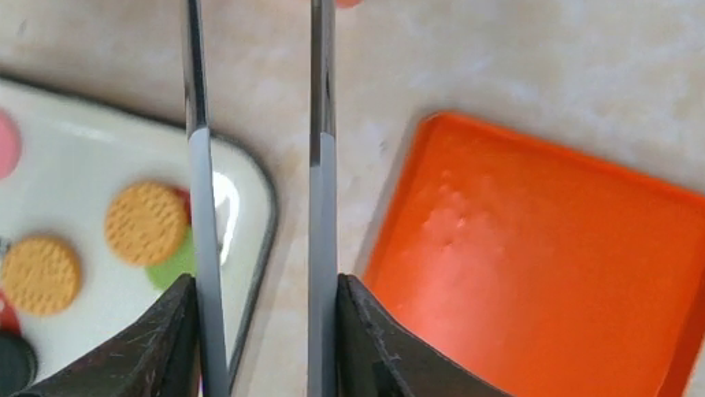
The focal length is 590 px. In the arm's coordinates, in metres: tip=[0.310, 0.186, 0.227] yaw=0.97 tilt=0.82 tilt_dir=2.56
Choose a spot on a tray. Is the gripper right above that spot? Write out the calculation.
Tray: pixel (550, 260)
Where the gripper would land: (283, 220)
Gap right in the image ~ 0.163 m
Gap up in the image ~ -0.023 m
Image right, in the arm's axes = (cos(yaw), sin(yaw)) = (cos(0.97), sin(0.97)) = (0.565, 0.825)
Image up, in the arm's axes = (-sin(yaw), cos(yaw)) = (-0.825, 0.565)
Move = gap right * image right + gap up * image up = 0.163 * (0.565, 0.825) + (-0.023) * (-0.825, 0.565) = (0.111, 0.121) m
Target = tip + move = (0.310, 0.186) + (0.111, 0.121) = (0.421, 0.307) m
Length of the move = sqrt(0.111**2 + 0.121**2) = 0.164 m
Lined up (within 0.02 m)? 0.164 >= 0.02, so no
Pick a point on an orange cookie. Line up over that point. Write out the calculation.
Orange cookie: pixel (144, 226)
Where the gripper would land: (283, 220)
Gap right in the image ~ -0.079 m
Gap up in the image ~ -0.003 m
Image right, in the arm's axes = (cos(yaw), sin(yaw)) = (cos(0.97), sin(0.97)) = (0.565, 0.825)
Image up, in the arm's axes = (-sin(yaw), cos(yaw)) = (-0.825, 0.565)
Move = gap right * image right + gap up * image up = -0.079 * (0.565, 0.825) + (-0.003) * (-0.825, 0.565) = (-0.042, -0.067) m
Target = tip + move = (0.310, 0.186) + (-0.042, -0.067) = (0.268, 0.119) m
Length of the move = sqrt((-0.042)**2 + (-0.067)**2) = 0.079 m
Lined up already (within 0.02 m)? 0.079 >= 0.02, so no
